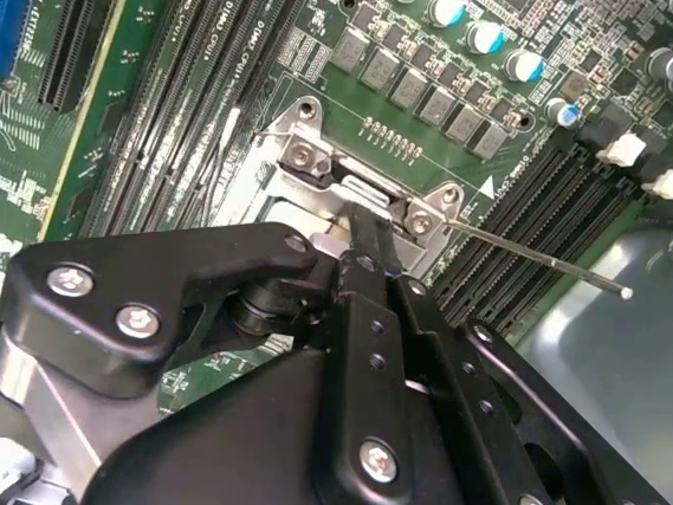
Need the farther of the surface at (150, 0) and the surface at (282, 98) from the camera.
The surface at (282, 98).
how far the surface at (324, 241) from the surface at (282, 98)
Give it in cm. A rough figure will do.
5 cm.
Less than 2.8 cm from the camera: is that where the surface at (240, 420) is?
No.
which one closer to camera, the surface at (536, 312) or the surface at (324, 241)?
The surface at (324, 241).
